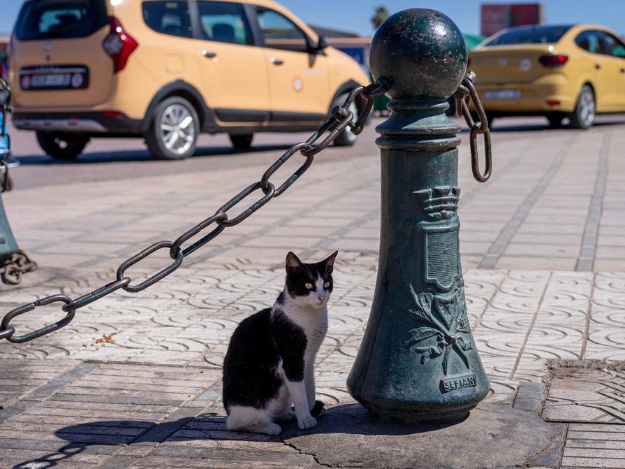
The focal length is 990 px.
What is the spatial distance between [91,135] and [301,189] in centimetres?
439

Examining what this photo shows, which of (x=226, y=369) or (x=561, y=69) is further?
(x=561, y=69)

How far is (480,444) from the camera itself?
3161 millimetres

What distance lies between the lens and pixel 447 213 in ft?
10.8

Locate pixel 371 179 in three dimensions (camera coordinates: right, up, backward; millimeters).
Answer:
(648, 595, -10777)

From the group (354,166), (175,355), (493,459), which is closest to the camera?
(493,459)

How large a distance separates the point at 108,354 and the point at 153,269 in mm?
1973

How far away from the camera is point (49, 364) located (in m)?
4.29

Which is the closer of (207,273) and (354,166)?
(207,273)

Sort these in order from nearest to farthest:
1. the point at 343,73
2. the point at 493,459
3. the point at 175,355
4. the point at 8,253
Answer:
the point at 493,459 → the point at 175,355 → the point at 8,253 → the point at 343,73

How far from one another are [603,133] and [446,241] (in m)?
14.6

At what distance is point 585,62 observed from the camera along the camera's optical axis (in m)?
17.0

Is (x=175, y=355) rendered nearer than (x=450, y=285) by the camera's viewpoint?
No

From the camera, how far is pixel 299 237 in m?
7.32

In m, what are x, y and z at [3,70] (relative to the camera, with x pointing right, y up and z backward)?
(-8.39, 4.46, -26.75)

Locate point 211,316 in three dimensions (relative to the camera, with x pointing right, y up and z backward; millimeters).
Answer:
(-518, -421, -5079)

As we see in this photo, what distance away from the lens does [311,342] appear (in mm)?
3412

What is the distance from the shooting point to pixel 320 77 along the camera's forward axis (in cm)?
1487

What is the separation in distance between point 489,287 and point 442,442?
2563mm

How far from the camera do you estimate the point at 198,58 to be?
13109mm

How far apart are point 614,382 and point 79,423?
2.05m

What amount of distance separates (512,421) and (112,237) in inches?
182

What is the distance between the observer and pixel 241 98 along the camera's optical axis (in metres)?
13.7
